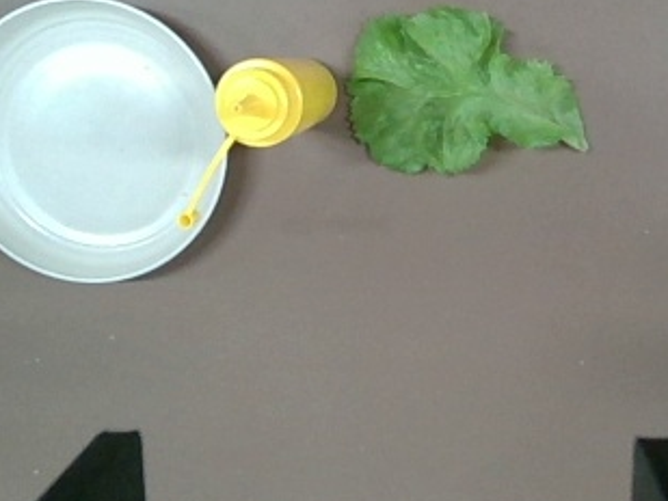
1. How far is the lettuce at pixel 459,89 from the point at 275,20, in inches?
Roughly 5.4 inches.
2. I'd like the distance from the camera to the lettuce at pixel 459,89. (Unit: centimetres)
I'd estimate 54.5 centimetres.
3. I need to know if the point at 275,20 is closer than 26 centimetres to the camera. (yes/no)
No.
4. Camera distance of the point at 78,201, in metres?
0.624 metres or so.
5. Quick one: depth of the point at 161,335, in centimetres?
It's 64.7 centimetres away.
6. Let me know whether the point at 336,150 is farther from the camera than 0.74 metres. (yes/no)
No.
